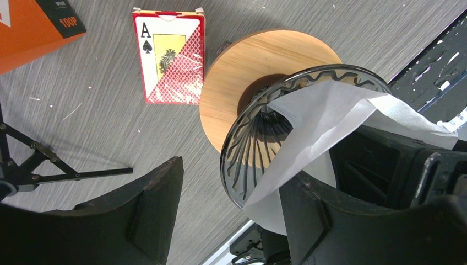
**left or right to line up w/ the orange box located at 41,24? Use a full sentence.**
In the photo, the orange box located at 41,24 is found to the left of the gripper.

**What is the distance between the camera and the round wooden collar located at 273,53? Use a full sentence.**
The estimated depth of the round wooden collar located at 273,53 from the camera is 16.7 centimeters.

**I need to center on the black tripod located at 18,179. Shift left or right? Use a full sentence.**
Measured against the claw, the black tripod located at 18,179 lies left.

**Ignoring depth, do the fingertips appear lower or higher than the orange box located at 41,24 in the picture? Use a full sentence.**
The fingertips are lower in the picture.

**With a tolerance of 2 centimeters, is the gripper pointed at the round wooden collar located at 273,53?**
no

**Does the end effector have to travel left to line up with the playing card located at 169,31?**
yes

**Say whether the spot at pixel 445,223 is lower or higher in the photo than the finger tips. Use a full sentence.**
The spot at pixel 445,223 is lower in the photo.

